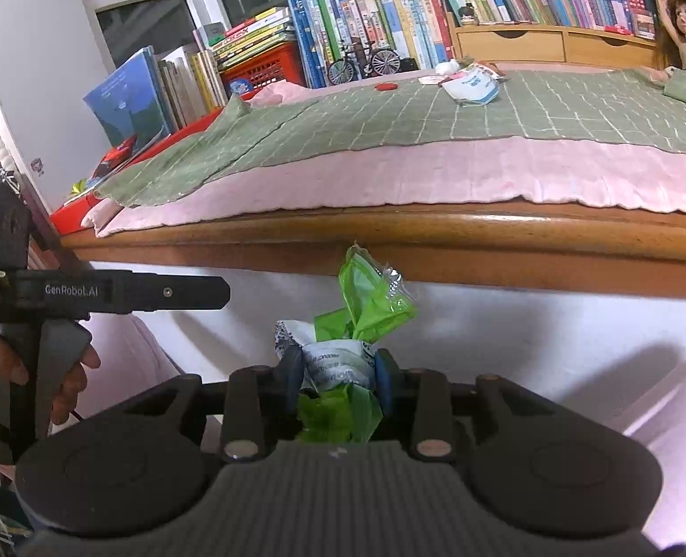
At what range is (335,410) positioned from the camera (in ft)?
0.389

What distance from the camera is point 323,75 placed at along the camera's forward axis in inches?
26.62

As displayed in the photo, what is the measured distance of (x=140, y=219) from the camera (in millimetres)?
317

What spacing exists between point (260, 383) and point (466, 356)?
0.242 metres

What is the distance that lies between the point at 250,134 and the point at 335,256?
309 millimetres

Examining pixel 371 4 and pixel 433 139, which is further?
pixel 371 4

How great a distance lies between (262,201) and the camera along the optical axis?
9.41 inches

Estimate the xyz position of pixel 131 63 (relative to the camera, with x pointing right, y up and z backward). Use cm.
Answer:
(-42.8, 43.8, -45.9)

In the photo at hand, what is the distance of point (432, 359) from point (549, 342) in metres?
0.116

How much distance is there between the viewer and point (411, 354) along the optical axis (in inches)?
12.28

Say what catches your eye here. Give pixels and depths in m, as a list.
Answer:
- red cap (385, 86): 0.445 m
- red crate (263, 65): 0.677 m
- table (432, 231): 0.183 m

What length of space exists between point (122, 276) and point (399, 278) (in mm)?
143

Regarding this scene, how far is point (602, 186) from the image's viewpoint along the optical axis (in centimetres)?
13.8

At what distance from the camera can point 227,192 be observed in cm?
27.6

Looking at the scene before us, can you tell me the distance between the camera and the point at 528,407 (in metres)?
0.068

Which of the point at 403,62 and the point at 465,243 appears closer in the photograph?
the point at 465,243

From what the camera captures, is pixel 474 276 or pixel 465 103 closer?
pixel 474 276

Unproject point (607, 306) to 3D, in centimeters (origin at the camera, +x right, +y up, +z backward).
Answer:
(19.9, -2.2, -18.8)
